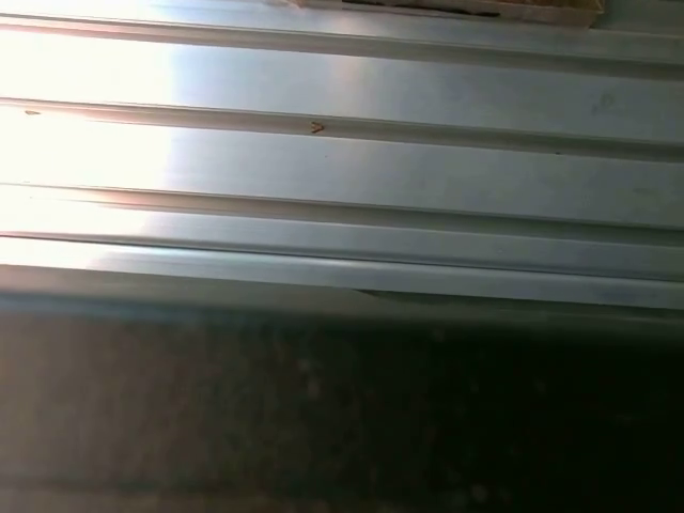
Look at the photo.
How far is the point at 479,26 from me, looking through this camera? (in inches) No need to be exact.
8 inches
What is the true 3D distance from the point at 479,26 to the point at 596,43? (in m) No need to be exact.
0.06 meters
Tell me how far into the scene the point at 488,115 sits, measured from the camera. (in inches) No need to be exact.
8 inches
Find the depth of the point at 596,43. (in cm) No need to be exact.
20 centimeters
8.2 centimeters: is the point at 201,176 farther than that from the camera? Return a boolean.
true
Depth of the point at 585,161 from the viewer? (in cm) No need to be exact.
20 centimeters
